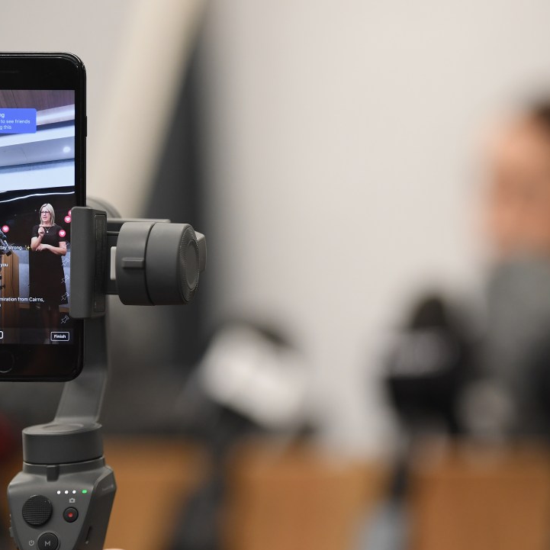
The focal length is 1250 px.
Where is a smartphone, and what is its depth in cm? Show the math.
Position in the image: (5, 213)
Opposite edges: (3, 380), (5, 53)
Apparent size = sqrt((5 - 3)**2 + (380 - 53)**2) = 327 px
Actual size ~ 15.9 cm
Depth = focal length * actual size / apparent size = 1250 * 15.9 / 327 = 60.8 cm
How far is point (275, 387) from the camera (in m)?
1.31
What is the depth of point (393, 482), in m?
1.24
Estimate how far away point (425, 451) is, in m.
1.28
